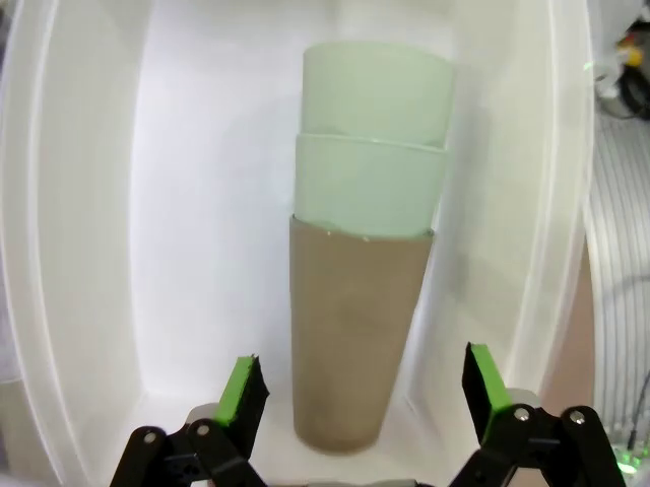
Operator: Report the depth value at the point at (x=610, y=315). Answer in cm.
Robot: About 48.1 cm
Operator: Camera-to-point at (x=593, y=444) range? Answer in cm.
Robot: About 6.7 cm
Operator: The point at (x=618, y=316) vs the point at (x=208, y=418), which is nearer the lens?
Robot: The point at (x=208, y=418)
Operator: Report the depth value at the point at (x=588, y=278). Answer in cm.
Robot: About 34.7 cm
Operator: Estimate depth: the point at (x=605, y=116). Answer in cm.
Robot: About 56.9 cm
Operator: Tell me the distance from the viewpoint to the point at (x=608, y=234). Answer in cm.
Robot: About 51.4 cm
Operator: Straight-line distance, the point at (x=605, y=116) to the point at (x=608, y=234)? Answer in cm.
Robot: About 27.0 cm
